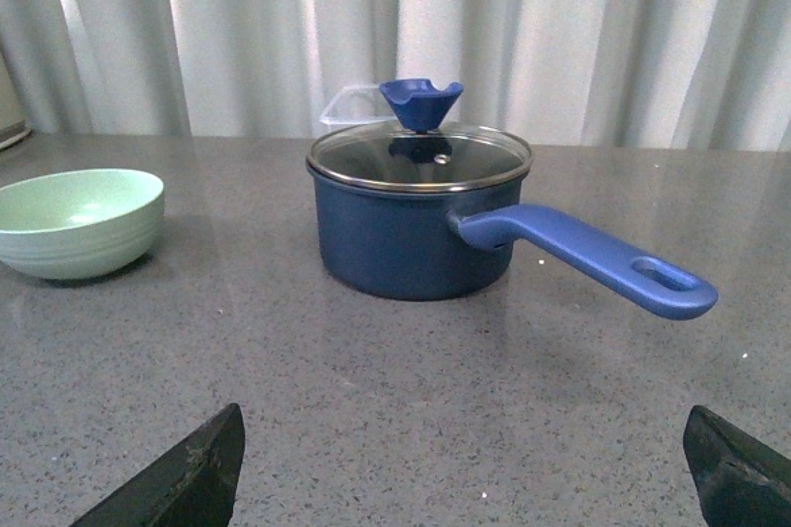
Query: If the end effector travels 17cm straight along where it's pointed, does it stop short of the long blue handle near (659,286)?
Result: no
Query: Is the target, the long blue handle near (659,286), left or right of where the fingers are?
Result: right
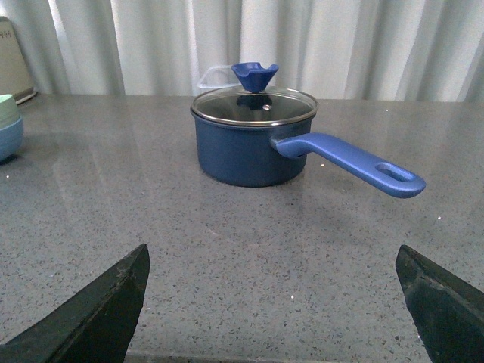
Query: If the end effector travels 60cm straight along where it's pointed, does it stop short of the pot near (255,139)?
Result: no
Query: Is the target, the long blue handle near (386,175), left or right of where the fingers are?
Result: right
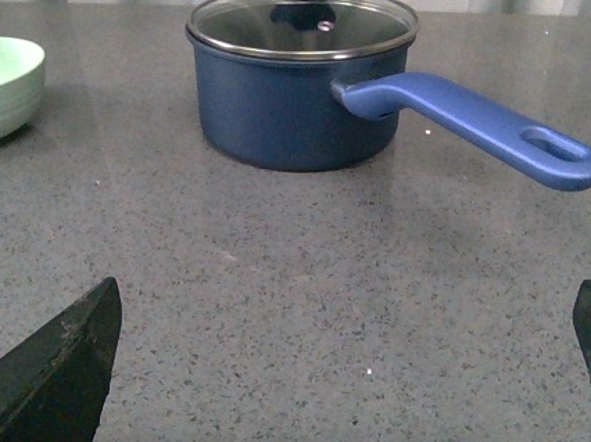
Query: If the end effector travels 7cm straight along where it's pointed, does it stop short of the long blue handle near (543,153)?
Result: yes
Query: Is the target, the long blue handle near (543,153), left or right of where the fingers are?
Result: right
